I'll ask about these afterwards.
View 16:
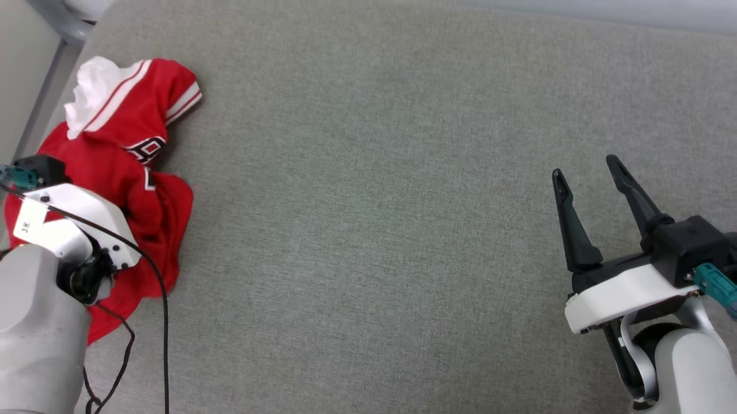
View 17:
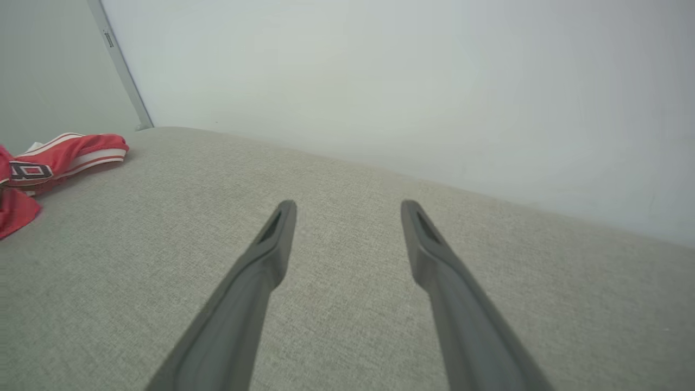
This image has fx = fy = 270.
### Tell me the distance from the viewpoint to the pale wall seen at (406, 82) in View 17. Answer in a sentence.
The distance from the camera to the pale wall seen at (406, 82) in View 17 is 0.444 m.

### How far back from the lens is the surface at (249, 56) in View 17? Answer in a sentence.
The distance between the lens and the surface at (249, 56) in View 17 is 0.559 m.

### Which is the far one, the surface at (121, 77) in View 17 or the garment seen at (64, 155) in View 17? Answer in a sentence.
Of the surface at (121, 77) in View 17 and the garment seen at (64, 155) in View 17, the one with the larger depth is the surface at (121, 77) in View 17.

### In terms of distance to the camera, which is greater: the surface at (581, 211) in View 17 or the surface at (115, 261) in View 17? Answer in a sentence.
Of the two, the surface at (581, 211) in View 17 and the surface at (115, 261) in View 17, the farther is the surface at (581, 211) in View 17.

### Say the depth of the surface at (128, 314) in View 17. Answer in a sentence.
From where the picture was taken, the surface at (128, 314) in View 17 is about 0.193 m away.

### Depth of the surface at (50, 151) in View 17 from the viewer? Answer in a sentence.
Looking through the camera, the surface at (50, 151) in View 17 is about 0.338 m away.

